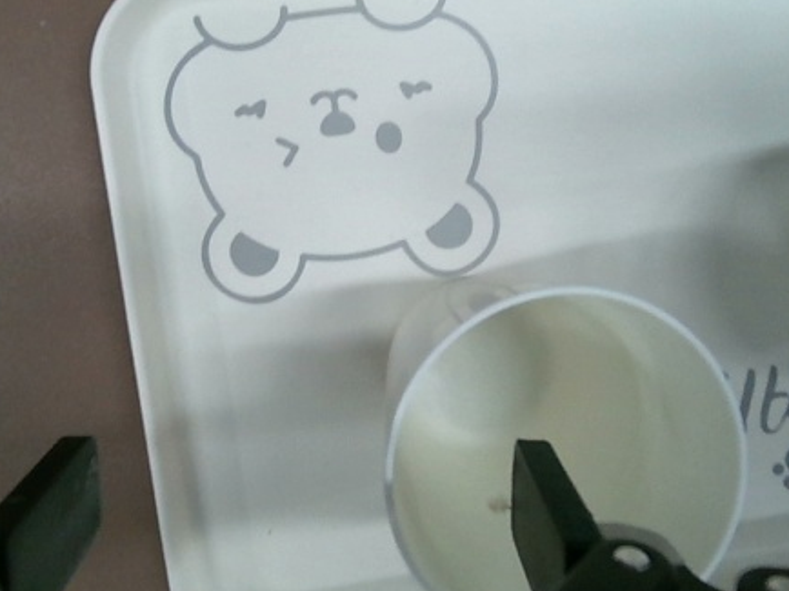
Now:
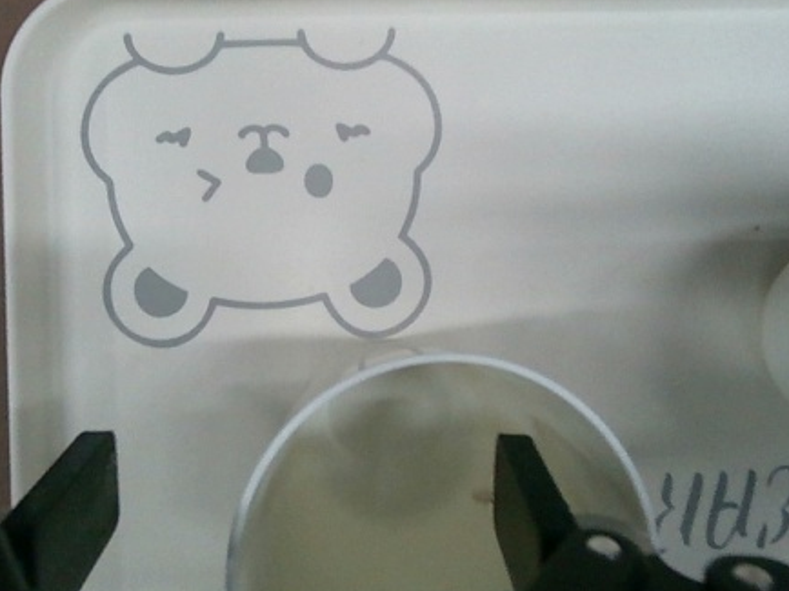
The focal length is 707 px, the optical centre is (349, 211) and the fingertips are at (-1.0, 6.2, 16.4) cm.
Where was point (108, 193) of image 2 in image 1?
[196, 168]
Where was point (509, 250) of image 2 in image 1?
[568, 183]
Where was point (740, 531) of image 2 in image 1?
out of view
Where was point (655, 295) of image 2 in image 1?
[703, 213]
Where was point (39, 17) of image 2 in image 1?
[118, 9]
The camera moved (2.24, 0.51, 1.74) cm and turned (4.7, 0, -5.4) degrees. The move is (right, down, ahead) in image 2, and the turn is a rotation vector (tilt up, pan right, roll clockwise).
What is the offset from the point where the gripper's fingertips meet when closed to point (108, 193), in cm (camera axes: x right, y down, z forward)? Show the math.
Same point in image 1: (196, 168)
Lens distortion: small
With the camera's turn undone = (196, 168) rotated by (-4.7, 0, 5.4) degrees = (198, 212)
Shift in x = 198 - 108 = 90 px
Pixels from centre = 198 - 349 = -151 px
Depth = (focal length × move right - pixels from centre × move ahead) / shift = (707 × 2.24 - (-151) × 1.74) / 90 = (1583.68 - (-262.74)) / 90 = 1846.42 / 90 = 20.5 cm
Right of the camera = (x - centre x) × depth / focal length = (108 - 349) × 20.5 / 707 = -7.0 cm
Down from the camera = (y - centre y) × depth / focal length = (193 - 211) × 20.5 / 707 = -0.5 cm
From the fingertips = (right, down, depth) - fingertips = (-7.0, -0.5, 20.5) - (-1.0, 6.2, 16.4) = (-6.0, -6.7, 4.1) cm
Between the fingers? no
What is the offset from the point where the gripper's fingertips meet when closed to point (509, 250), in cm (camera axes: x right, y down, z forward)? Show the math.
Same point in image 1: (568, 183)
Lens distortion: small
With the camera's turn undone = (568, 183) rotated by (-4.7, 0, 5.4) degrees = (567, 262)
Shift in x = 567 - 509 = 58 px
Pixels from centre = 567 - 349 = 218 px
Depth = (focal length × move right - pixels from centre × move ahead) / shift = (707 × 2.24 - 218 × 1.74) / 58 = (1583.68 - 379.32) / 58 = 1204.36 / 58 = 20.8 cm
Right of the camera = (x - centre x) × depth / focal length = (509 - 349) × 20.8 / 707 = 4.7 cm
Down from the camera = (y - centre y) × depth / focal length = (250 - 211) × 20.8 / 707 = 1.1 cm
From the fingertips = (right, down, depth) - fingertips = (4.7, 1.1, 20.8) - (-1.0, 6.2, 16.4) = (5.7, -5.1, 4.4) cm
Between the fingers? no
